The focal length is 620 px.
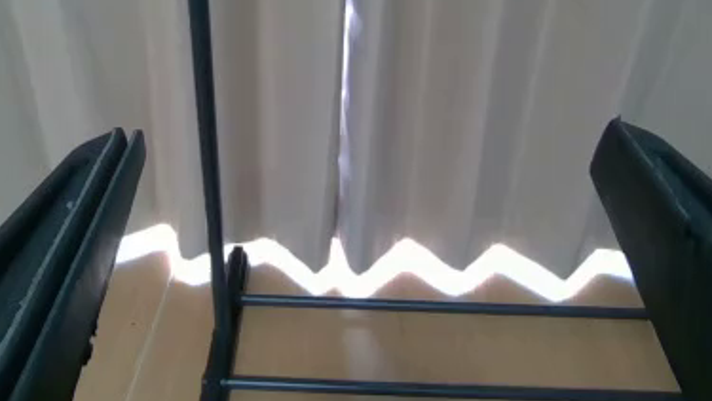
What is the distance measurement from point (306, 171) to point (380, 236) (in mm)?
186

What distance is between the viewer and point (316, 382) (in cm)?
95.0

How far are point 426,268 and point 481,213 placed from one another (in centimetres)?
15.0

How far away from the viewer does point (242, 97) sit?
94.9 centimetres

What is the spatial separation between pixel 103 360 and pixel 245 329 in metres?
0.23

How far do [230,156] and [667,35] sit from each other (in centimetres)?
68.0

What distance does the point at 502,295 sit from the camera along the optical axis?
111.1cm

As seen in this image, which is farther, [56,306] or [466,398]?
[466,398]

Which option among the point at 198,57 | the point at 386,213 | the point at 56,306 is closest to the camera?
the point at 56,306

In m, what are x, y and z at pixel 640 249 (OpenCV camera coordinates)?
(0.081, 0.014, 0.180)

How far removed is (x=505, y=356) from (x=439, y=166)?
1.073ft

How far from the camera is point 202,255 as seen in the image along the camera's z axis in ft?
3.69

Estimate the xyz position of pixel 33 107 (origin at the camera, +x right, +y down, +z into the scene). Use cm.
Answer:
(-54.5, -15.7, 99.1)

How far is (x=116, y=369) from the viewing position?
0.95 metres

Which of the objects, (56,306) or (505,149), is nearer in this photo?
(56,306)

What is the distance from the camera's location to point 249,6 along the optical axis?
2.832ft

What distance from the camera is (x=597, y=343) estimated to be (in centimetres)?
105.1

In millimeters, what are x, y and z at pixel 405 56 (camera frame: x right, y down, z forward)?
(72, -216, 913)

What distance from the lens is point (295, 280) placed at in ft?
3.69

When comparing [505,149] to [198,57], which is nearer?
[198,57]

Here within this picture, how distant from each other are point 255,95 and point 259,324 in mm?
382

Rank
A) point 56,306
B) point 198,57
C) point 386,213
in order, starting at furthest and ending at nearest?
1. point 386,213
2. point 198,57
3. point 56,306

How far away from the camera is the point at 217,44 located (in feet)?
2.88
